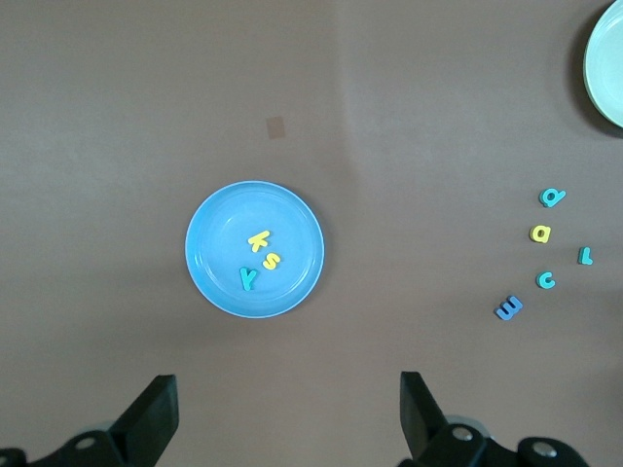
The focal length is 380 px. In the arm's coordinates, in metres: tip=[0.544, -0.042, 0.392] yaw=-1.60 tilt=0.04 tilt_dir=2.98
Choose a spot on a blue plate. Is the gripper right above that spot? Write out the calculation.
Blue plate: pixel (293, 243)
Spot straight below the gripper: (309, 246)
Gap right in the image: about -0.023 m
Gap up in the image: about 0.003 m
Image right, in the arm's axes = (cos(yaw), sin(yaw)) = (cos(-1.60), sin(-1.60)) = (-0.029, -1.000)
Image up, in the arm's axes = (-sin(yaw), cos(yaw)) = (1.000, -0.029)
Move = gap right * image right + gap up * image up = -0.023 * (-0.029, -1.000) + 0.003 * (1.000, -0.029) = (0.004, 0.023) m
Goal = tip + move = (0.544, -0.042) + (0.004, 0.023) = (0.548, -0.019) m
Distance to move = sqrt(0.004^2 + 0.023^2) = 0.023 m
Lined up (within 0.02 m)? 0.023 >= 0.02, so no
